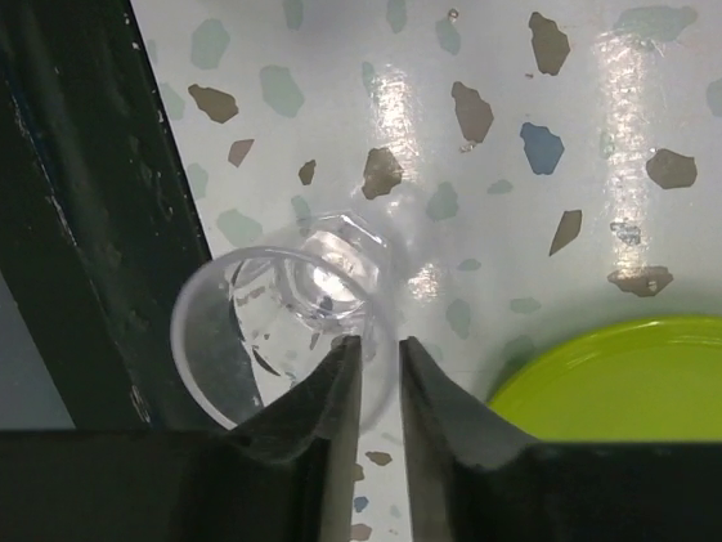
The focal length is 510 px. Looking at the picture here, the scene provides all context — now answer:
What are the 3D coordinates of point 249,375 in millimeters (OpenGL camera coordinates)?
(-51, -48, -232)

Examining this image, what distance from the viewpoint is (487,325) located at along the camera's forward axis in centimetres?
19.8

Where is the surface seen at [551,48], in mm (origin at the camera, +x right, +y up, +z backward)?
(60, 70, -158)

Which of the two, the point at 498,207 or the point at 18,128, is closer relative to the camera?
the point at 498,207

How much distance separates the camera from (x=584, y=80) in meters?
0.158

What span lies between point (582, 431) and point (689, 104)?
0.420 ft

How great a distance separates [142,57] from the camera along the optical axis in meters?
0.195

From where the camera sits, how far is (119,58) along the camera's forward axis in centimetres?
19.7

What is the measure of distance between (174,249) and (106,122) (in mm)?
56

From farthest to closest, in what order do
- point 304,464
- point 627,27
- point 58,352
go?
point 58,352, point 627,27, point 304,464

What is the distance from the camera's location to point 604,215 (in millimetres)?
171

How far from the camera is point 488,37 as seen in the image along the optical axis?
162mm

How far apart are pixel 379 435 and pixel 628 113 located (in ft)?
0.544

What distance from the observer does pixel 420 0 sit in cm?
16.3

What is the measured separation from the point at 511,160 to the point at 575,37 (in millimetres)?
41

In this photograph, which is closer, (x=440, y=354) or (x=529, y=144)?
(x=529, y=144)

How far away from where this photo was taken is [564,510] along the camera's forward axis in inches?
1.19

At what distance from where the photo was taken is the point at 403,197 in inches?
7.42

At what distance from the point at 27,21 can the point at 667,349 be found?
10.50 inches

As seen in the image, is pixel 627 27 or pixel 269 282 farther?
pixel 269 282

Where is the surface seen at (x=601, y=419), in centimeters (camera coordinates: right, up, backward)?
(9.7, -5.9, -19.6)

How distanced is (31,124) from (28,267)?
0.223ft

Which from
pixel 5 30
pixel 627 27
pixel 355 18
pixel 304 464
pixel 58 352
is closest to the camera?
pixel 304 464
